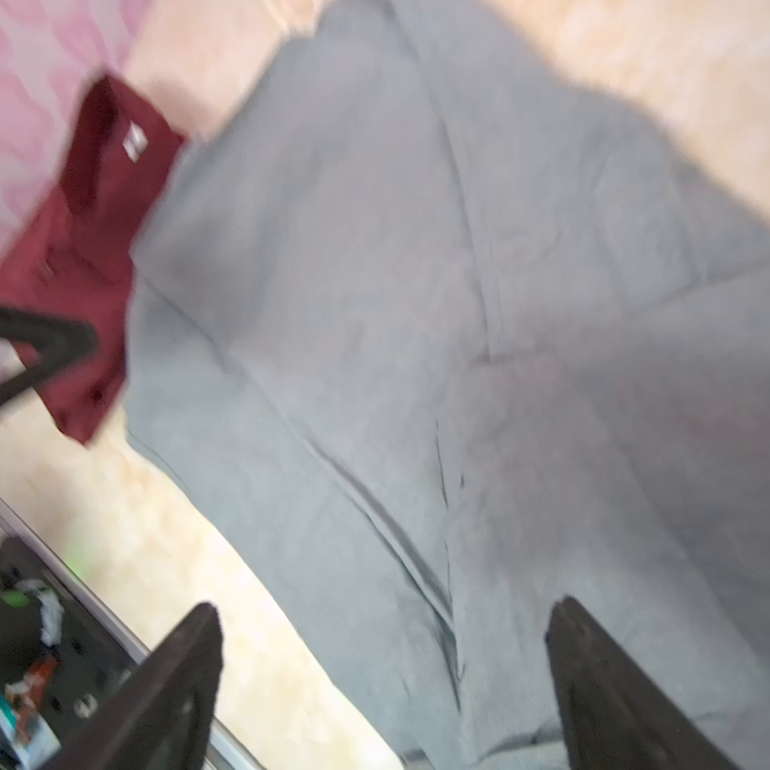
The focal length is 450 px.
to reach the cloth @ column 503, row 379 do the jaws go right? Yes.
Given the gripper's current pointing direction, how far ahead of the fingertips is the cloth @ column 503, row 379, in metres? 0.139
